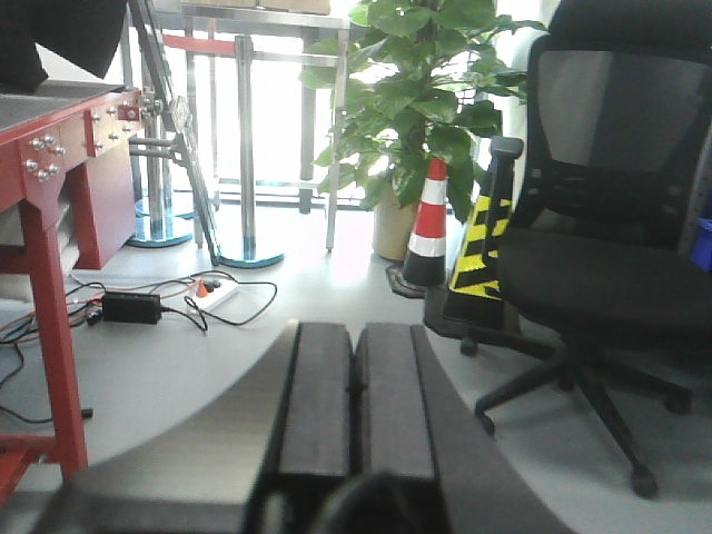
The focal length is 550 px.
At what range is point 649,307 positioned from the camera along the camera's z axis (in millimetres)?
1122

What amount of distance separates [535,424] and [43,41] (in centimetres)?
145.2

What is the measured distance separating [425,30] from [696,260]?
3.644ft

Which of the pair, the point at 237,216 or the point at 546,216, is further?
the point at 237,216

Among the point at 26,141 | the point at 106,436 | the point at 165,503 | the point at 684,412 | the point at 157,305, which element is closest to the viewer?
the point at 165,503

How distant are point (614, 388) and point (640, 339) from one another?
1.833ft

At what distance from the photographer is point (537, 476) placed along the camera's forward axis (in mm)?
1261

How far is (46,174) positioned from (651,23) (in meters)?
1.39

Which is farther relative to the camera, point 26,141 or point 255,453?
point 26,141

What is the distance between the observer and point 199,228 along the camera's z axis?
2333mm

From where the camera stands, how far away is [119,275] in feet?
6.71

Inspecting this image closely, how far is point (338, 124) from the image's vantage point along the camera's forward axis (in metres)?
2.05

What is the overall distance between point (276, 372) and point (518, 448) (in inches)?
55.26

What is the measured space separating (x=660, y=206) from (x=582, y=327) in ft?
1.79

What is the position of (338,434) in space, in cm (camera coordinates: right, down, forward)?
(-0.1, 2.8, 8.0)

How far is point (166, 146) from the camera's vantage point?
5.473 ft

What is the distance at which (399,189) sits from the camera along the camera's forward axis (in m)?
1.99

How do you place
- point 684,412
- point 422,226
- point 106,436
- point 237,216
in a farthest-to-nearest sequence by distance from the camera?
point 237,216 → point 422,226 → point 684,412 → point 106,436

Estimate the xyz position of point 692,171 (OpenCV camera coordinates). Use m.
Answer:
(0.887, -0.178, 1.428)

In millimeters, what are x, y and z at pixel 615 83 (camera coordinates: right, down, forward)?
(678, -397, 1405)

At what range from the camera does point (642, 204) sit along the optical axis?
1.48 m

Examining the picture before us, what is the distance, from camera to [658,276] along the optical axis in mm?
1265

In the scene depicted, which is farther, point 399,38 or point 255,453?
point 399,38
